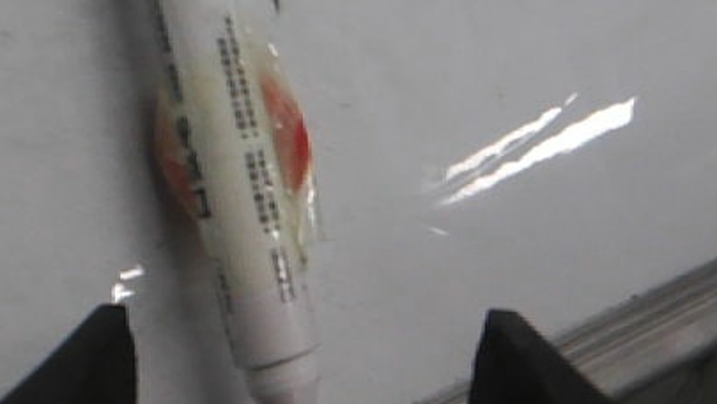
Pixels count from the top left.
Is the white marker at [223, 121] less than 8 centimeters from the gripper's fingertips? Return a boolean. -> True
